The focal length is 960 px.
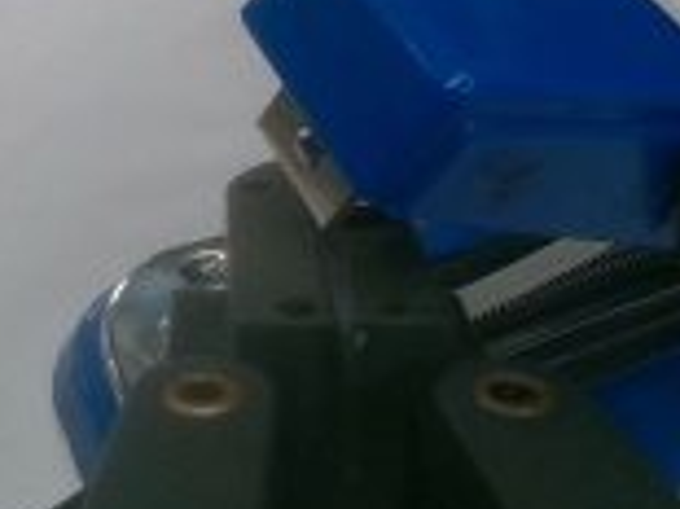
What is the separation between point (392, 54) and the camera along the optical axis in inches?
3.14

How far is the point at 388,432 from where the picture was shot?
0.249 ft

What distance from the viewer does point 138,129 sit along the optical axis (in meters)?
0.165

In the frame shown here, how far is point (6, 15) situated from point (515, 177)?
0.125 m

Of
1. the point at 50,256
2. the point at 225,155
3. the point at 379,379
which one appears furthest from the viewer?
the point at 225,155

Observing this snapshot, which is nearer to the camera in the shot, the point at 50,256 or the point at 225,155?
the point at 50,256

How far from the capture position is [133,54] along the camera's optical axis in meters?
0.176

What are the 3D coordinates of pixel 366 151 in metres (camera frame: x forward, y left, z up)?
(0.081, -0.002, 0.009)

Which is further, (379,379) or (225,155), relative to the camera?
(225,155)

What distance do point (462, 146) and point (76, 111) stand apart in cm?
10.2

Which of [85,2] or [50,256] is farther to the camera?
[85,2]

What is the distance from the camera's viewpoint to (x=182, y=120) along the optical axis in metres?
0.169

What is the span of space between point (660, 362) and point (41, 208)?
9.3 centimetres

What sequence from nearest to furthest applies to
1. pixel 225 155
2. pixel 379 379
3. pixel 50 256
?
pixel 379 379, pixel 50 256, pixel 225 155

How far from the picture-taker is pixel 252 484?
0.184 feet

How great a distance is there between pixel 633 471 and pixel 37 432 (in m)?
0.086

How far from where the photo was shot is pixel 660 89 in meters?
0.088

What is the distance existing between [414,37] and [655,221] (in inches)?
1.30

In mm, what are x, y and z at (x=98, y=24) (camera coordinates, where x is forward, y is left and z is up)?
(179, 47, 45)

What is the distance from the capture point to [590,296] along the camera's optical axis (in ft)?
0.437

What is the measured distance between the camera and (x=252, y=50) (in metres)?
0.187

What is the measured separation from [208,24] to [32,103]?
0.142ft

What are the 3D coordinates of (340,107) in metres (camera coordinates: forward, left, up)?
(0.083, 0.000, 0.013)
